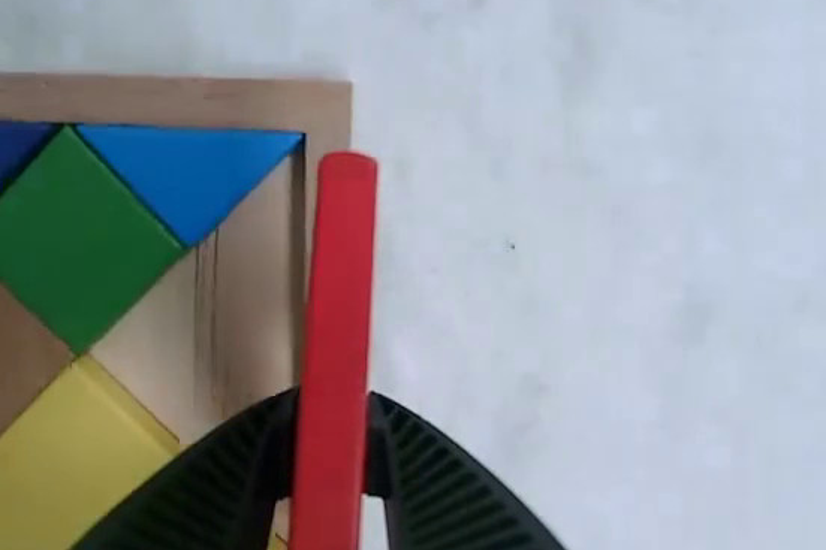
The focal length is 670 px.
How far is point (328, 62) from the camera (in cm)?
13.8
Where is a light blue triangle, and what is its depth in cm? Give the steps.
Pixel: (190, 168)
Endpoints: (185, 244), (189, 129)
Size in pixels = √((189 − 185)² + (244 − 129)²) = 115 px
Real size ≈ 2.3 cm
Distance = focal length × real size / size in pixels = 670 × 2.3 / 115 = 13.4 cm
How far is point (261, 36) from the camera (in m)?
0.14
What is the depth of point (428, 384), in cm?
15.4
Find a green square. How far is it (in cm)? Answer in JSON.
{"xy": [71, 233], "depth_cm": 14.0}
